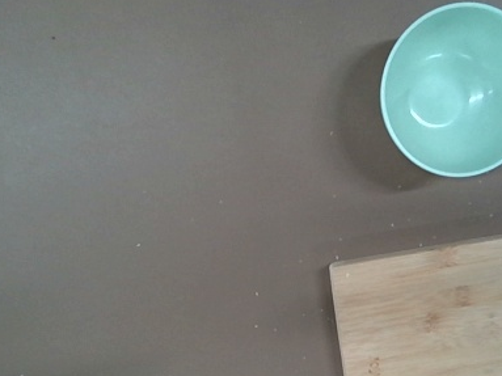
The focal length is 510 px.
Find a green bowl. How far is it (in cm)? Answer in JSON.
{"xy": [464, 74], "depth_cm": 39.5}
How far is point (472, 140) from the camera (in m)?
0.395
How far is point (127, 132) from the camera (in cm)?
40.0
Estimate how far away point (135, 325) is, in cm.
43.4
